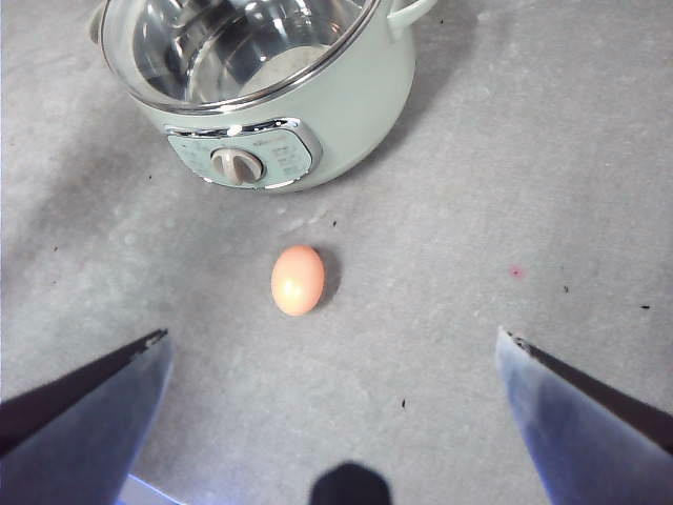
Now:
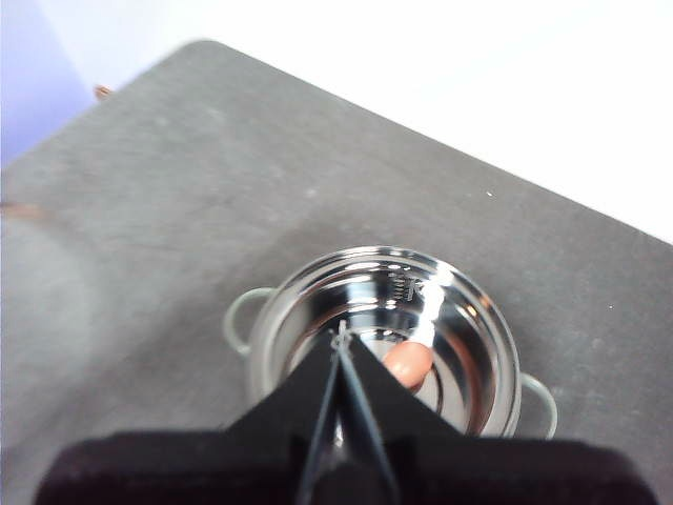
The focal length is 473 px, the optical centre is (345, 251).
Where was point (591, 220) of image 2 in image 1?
out of view
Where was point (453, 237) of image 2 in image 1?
out of view
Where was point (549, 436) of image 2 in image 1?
[475, 58]
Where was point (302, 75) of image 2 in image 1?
out of view
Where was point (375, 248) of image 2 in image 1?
out of view
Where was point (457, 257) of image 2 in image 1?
out of view
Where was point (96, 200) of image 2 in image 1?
out of view
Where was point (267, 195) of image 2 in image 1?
out of view
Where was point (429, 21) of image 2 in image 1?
out of view
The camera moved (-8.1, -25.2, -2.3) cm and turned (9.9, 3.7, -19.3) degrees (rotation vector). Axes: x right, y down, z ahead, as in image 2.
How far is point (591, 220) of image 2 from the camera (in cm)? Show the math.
In image 1: out of view, so can't triangulate
Depth: about 66.1 cm
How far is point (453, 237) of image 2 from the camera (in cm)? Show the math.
In image 1: out of view, so can't triangulate
Depth: about 65.2 cm
